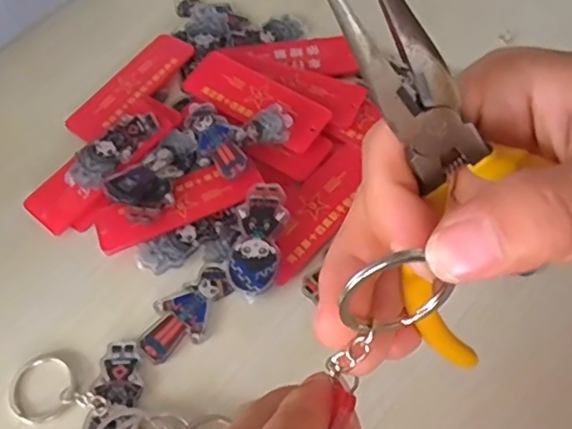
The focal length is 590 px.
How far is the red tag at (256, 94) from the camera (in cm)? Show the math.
Edge pixels: (196, 67), (319, 134)
True size: about 7.6 cm
Apparent size = sqrt((319 - 196)^2 + (134 - 67)^2) = 140 px
Distance from the camera = focal length * true size / apparent size = 590 * 7.6 / 140 = 32.0 cm
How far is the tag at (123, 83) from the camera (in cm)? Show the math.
Edge pixels: (77, 136), (183, 40)
True size: about 8.3 cm
Apparent size = sqrt((183 - 77)^2 + (136 - 40)^2) = 143 px
Distance from the camera = focal length * true size / apparent size = 590 * 8.3 / 143 = 34.2 cm
